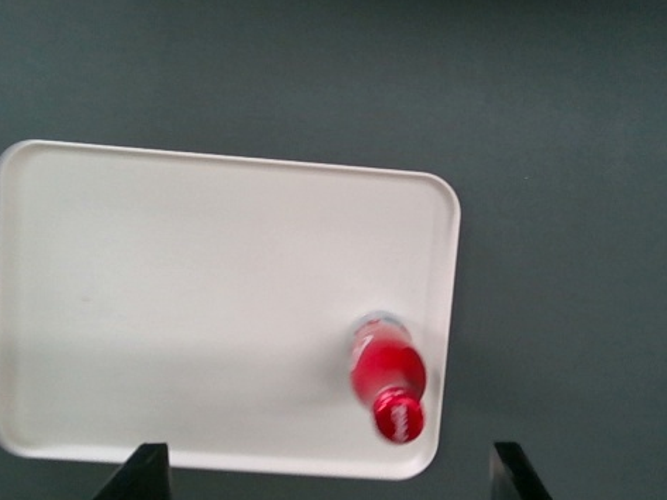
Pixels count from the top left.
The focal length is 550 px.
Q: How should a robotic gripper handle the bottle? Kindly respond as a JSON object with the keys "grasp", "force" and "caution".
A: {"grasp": "Close the fingers around opposite sides of the body", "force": "Firm enough to prevent slipping, yet gentle enough to avoid crushing it", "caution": "Lift it slowly and avoid twisting the top"}
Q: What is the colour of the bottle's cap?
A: Red
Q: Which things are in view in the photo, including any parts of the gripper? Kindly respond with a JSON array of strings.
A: ["tray", "bottle with a cap", "dark surface", "two gripper fingers"]
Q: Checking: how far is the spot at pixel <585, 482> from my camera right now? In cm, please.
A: about 47.1 cm
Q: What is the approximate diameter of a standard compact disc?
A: 12 centimetres
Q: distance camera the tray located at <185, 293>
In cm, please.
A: about 45.7 cm
